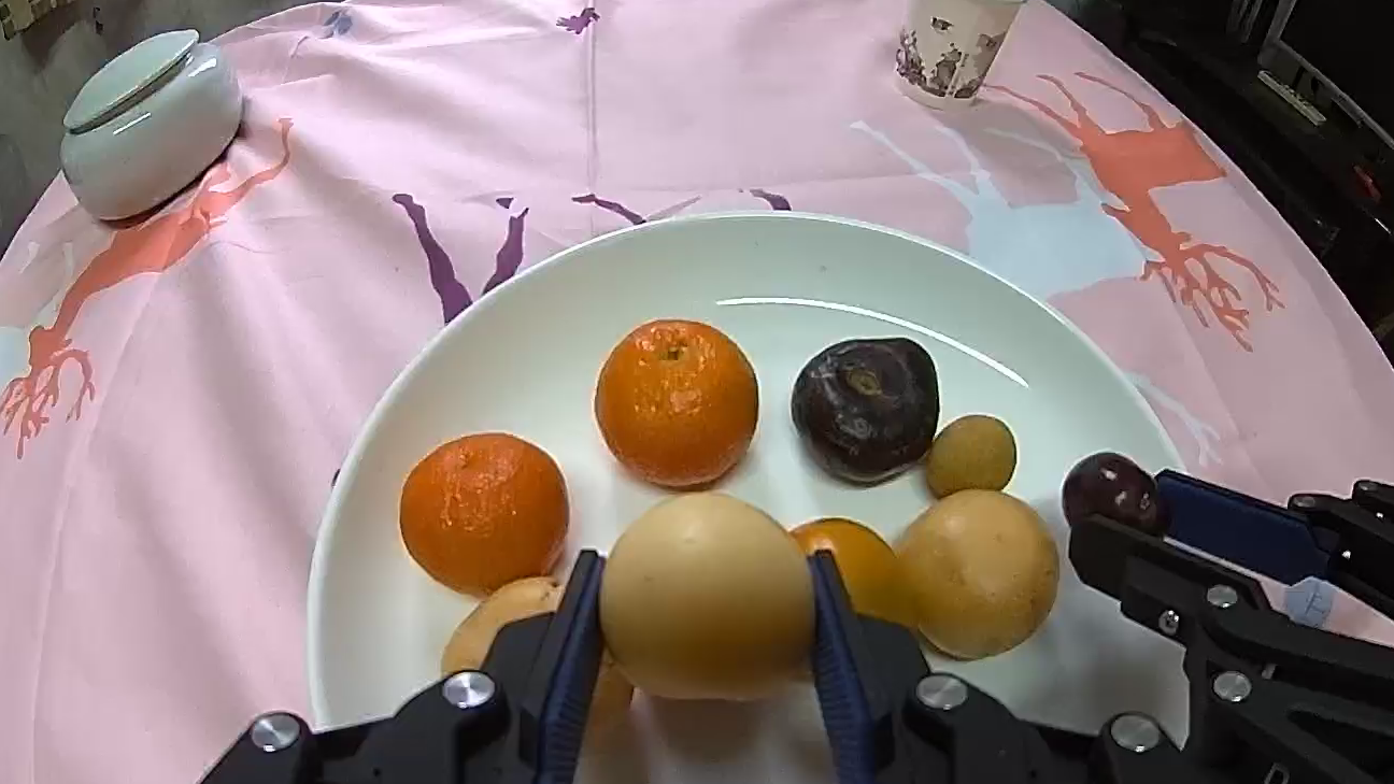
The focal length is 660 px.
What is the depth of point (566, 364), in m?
0.21
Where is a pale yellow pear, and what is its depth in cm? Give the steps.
Pixel: (708, 596)
Edge pixels: (599, 596), (812, 596)
Size in pixels = 812 - 599 = 213 px
Real size ≈ 3.4 cm
Depth = focal length · real size / size in pixels = 660 · 3.4 / 213 = 10.5 cm
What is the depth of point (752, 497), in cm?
19.5
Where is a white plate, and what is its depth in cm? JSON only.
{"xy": [402, 468], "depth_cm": 17.2}
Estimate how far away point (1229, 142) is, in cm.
71.8
